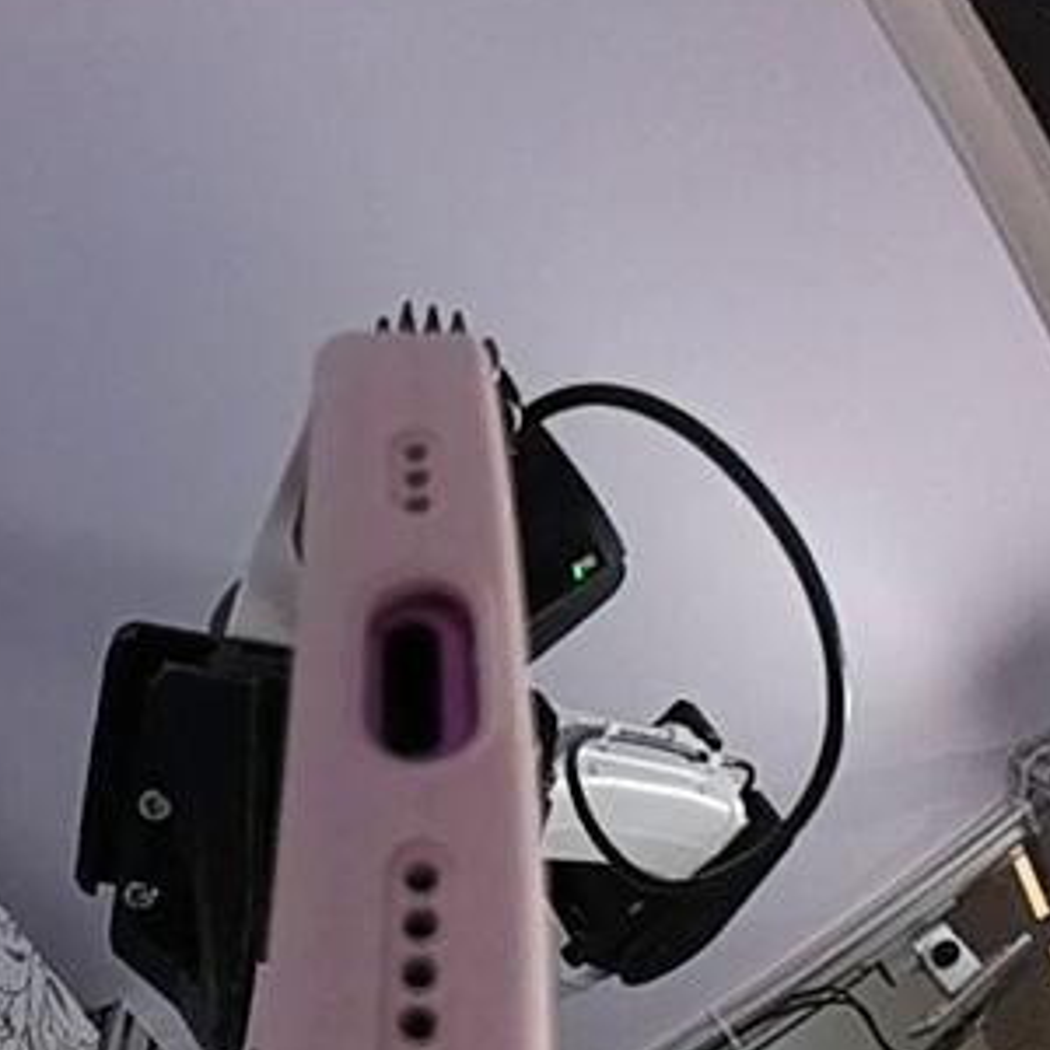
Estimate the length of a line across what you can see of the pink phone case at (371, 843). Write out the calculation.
True span ~ 1.3 cm
Endpoints: (281, 843), (537, 843)
Apparent span = 537 - 281 = 256 px
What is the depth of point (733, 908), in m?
0.550
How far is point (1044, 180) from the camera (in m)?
2.363
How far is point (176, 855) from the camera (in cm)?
23.0
